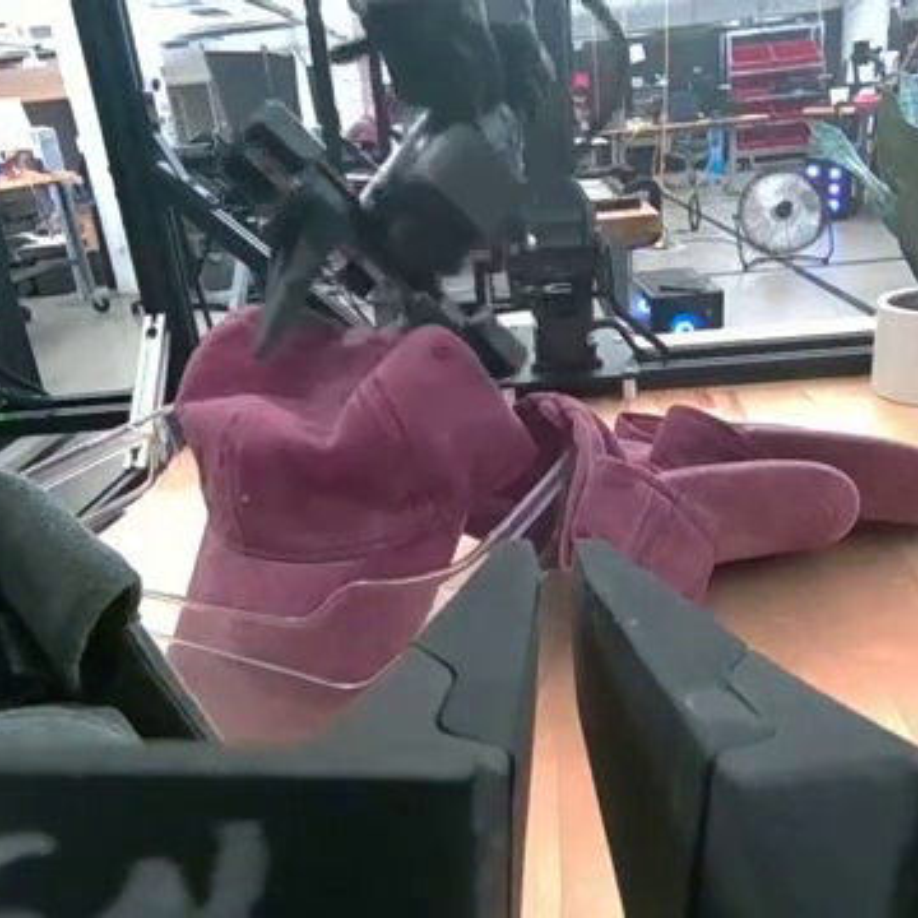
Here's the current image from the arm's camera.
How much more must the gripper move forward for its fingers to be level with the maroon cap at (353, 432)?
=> 21.4 centimetres
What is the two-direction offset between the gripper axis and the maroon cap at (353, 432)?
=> Left: 5.6 centimetres; down: 4.8 centimetres
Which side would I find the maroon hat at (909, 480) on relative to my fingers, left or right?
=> Right
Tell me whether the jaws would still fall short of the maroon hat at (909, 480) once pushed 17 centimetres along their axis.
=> Yep
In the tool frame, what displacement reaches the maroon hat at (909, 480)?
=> Right: 23.4 centimetres; down: 11.5 centimetres; forward: 33.0 centimetres
